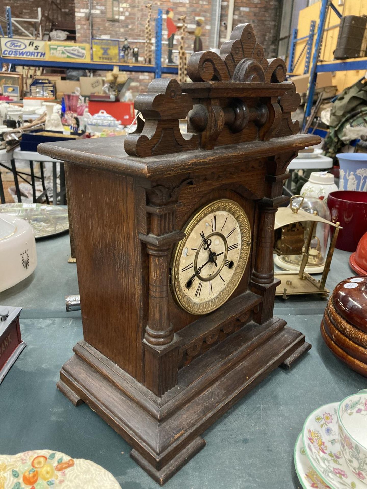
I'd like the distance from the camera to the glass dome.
around 4.6 feet
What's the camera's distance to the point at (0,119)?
around 7.0 feet
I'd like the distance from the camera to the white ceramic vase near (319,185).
around 5.0 feet
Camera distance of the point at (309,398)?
around 3.5 feet
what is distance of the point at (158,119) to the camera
around 3.0 feet
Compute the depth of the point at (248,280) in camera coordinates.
around 3.8 feet
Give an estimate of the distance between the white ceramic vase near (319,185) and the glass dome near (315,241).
around 0.6 feet
